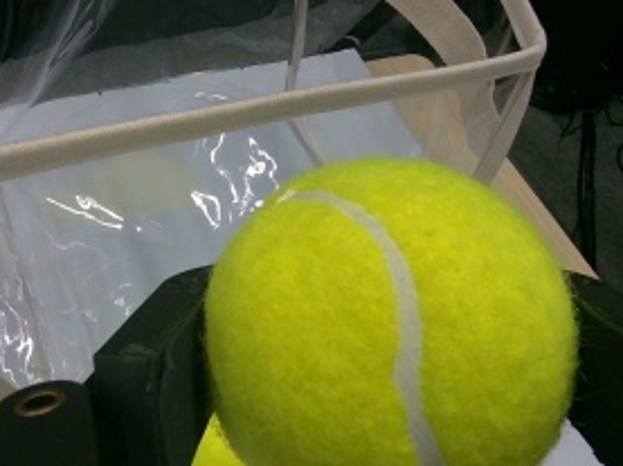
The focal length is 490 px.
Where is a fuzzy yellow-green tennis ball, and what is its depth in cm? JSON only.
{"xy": [394, 334], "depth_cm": 6.5}
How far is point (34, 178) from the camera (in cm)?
35.7
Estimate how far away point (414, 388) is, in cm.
6.5
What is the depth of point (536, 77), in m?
1.488
